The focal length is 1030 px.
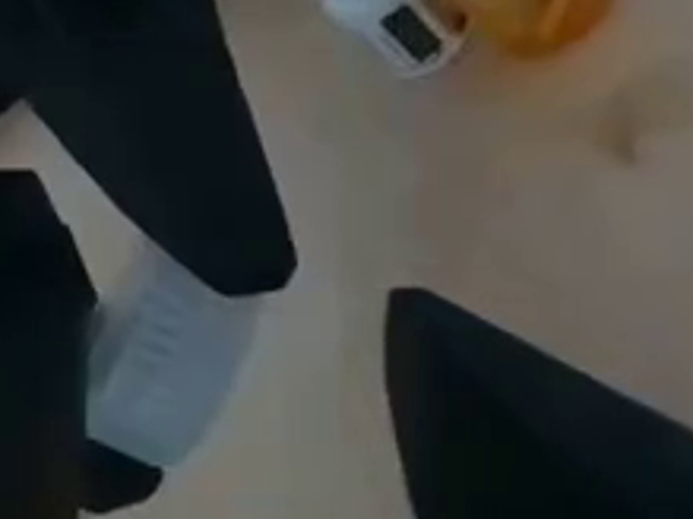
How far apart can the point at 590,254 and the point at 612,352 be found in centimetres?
2.8

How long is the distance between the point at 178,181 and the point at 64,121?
15 millimetres

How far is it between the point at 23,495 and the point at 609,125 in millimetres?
250

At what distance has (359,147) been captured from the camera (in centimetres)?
34.8

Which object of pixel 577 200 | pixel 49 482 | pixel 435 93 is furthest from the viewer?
pixel 435 93

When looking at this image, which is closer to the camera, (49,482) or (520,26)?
(49,482)

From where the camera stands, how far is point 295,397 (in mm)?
315

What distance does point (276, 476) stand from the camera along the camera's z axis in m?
0.306

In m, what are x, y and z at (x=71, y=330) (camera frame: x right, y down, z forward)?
(-0.026, 0.007, 0.093)

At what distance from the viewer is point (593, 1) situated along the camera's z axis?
0.314 metres

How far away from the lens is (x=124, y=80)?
0.114 metres

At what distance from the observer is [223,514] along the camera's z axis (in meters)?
0.309

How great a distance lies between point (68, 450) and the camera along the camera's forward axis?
0.300 feet

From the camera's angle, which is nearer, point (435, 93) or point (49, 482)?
point (49, 482)

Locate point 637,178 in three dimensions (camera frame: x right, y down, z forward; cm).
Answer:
(7.4, -2.2, 28.8)

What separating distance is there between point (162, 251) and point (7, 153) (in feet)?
1.253

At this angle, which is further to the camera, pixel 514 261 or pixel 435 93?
pixel 435 93

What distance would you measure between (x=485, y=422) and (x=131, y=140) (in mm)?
49

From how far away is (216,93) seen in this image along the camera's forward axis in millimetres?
124

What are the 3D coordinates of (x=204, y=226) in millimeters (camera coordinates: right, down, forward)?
(-16, -4, 111)

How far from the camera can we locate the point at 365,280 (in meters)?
0.321

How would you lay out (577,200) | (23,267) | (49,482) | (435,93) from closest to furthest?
(49,482) < (23,267) < (577,200) < (435,93)

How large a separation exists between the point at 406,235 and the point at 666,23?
0.094 metres
